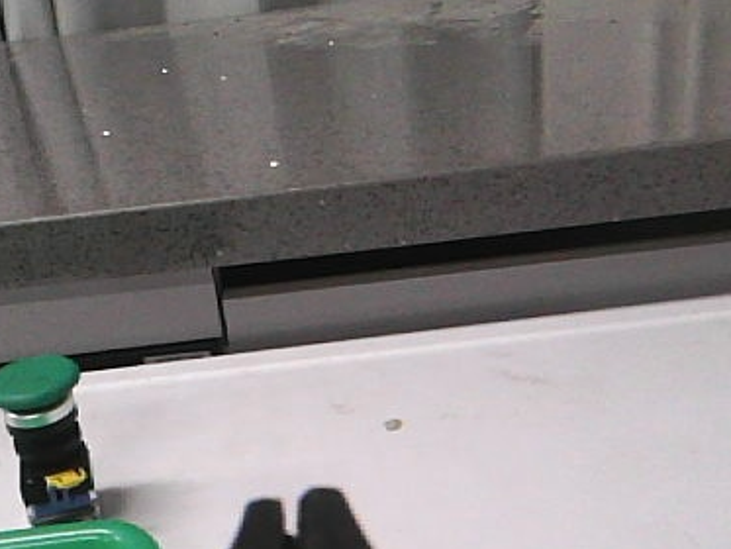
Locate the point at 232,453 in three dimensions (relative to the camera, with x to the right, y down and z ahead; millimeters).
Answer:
(-65, 87, 463)

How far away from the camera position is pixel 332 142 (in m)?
0.585

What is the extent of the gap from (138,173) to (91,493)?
22.2 centimetres

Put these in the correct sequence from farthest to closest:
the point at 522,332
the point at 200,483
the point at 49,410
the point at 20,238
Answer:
the point at 522,332, the point at 20,238, the point at 200,483, the point at 49,410

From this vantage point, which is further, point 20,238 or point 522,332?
point 522,332

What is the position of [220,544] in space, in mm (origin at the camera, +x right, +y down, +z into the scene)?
(-61, 114, 403)

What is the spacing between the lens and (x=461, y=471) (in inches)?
17.21

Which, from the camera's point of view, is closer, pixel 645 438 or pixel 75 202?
pixel 645 438

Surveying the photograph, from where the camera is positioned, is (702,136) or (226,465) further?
(702,136)

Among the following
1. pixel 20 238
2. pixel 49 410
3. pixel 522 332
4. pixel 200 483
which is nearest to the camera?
pixel 49 410

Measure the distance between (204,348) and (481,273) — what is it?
0.546 feet

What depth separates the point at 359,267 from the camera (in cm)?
56.8

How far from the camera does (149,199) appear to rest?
0.518 metres

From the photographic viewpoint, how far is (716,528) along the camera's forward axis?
394mm

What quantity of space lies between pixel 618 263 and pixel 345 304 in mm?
156

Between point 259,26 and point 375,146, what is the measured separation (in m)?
0.490

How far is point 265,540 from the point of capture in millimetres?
98

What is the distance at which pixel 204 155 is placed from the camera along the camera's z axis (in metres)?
0.585

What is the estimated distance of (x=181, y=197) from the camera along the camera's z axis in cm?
51.7

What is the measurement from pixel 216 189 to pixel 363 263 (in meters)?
0.101

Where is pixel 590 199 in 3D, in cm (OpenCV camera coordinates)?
(11.9, -4.0, 52.7)

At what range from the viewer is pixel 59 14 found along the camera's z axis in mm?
1083

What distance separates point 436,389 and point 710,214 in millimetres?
195
